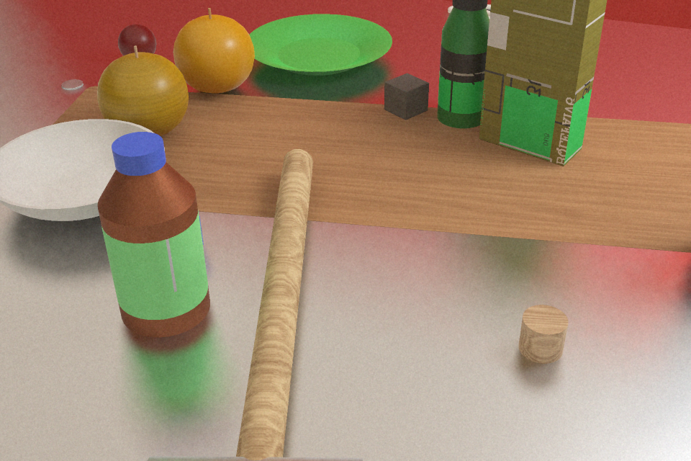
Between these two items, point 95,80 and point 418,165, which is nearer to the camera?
point 418,165

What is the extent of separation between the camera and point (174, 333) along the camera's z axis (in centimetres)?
54.6

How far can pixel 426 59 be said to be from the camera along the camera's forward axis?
90.0 centimetres

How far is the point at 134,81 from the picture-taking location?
71.4 centimetres

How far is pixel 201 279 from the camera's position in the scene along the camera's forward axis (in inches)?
21.44

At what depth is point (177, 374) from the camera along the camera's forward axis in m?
0.52

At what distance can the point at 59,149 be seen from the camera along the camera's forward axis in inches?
28.22

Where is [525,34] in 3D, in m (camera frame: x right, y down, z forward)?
(0.144, -0.157, 0.677)

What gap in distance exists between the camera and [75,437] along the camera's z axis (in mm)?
478

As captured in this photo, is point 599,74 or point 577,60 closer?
point 577,60

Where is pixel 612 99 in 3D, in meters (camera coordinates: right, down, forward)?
(0.260, -0.128, 0.818)

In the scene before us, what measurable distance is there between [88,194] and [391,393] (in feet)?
1.05

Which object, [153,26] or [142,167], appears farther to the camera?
[153,26]

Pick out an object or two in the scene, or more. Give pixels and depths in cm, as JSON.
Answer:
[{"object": "bowl", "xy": [60, 168], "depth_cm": 71.0}, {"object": "cylinder", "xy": [543, 333], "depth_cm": 50.8}]

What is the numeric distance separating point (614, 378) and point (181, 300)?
27.2cm

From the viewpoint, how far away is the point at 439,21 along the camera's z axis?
98.9cm

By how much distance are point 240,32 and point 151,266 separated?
1.191 ft

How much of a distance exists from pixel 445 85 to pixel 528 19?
11.1cm
